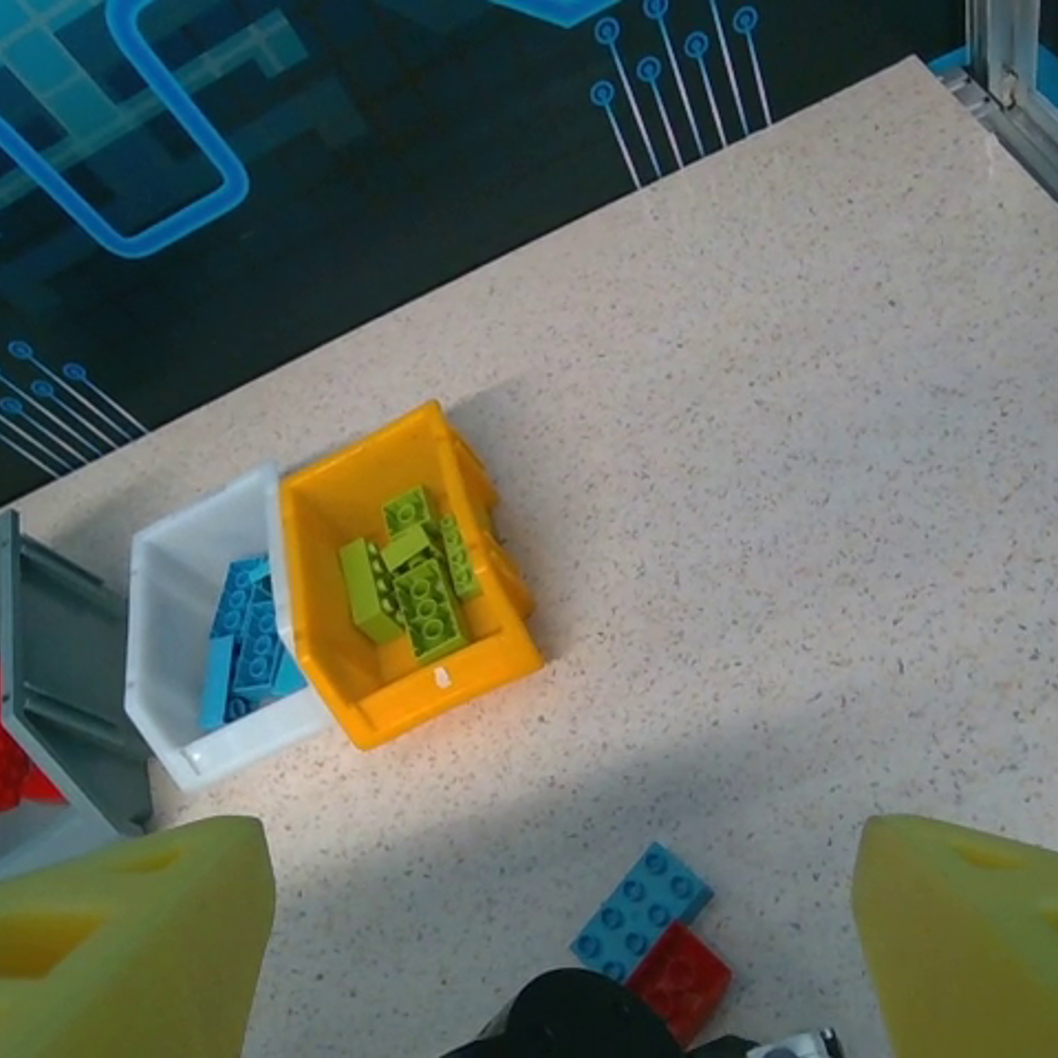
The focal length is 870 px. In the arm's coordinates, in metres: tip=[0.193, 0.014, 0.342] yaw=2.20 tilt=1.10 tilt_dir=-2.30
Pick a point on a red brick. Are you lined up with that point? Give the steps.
Red brick: pixel (684, 973)
Going straight down, the gripper lands at: (879, 1049)
Gap right in the picture ≈ -0.073 m
Gap up in the picture ≈ 0.030 m
Picture right, in the arm's axes = (cos(yaw), sin(yaw)) = (cos(2.20), sin(2.20)) = (-0.589, 0.808)
Picture up, in the arm's axes = (-sin(yaw), cos(yaw)) = (-0.808, -0.589)
Move = gap right * picture right + gap up * picture up = -0.073 * (-0.589, 0.808) + 0.030 * (-0.808, -0.589) = (0.019, -0.077) m
Goal = tip + move = (0.193, 0.014) + (0.019, -0.077) = (0.212, -0.063) m
Length of the move = sqrt(0.019^2 + (-0.077)^2) = 0.079 m
Lined up (within 0.02 m)? 0.079 >= 0.02, so no
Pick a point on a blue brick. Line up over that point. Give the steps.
Blue brick: pixel (642, 907)
Going straight down, the gripper lands at: (879, 1049)
Gap right in the picture ≈ -0.091 m
Gap up in the picture ≈ 0.059 m
Picture right, in the arm's axes = (cos(yaw), sin(yaw)) = (cos(2.20), sin(2.20)) = (-0.589, 0.808)
Picture up, in the arm's axes = (-sin(yaw), cos(yaw)) = (-0.808, -0.589)
Move = gap right * picture right + gap up * picture up = -0.091 * (-0.589, 0.808) + 0.059 * (-0.808, -0.589) = (0.006, -0.108) m
Goal = tip + move = (0.193, 0.014) + (0.006, -0.108) = (0.199, -0.094) m
Length of the move = sqrt(0.006^2 + (-0.108)^2) = 0.108 m
Lined up before the move (within 0.02 m)? 0.108 >= 0.02, so no
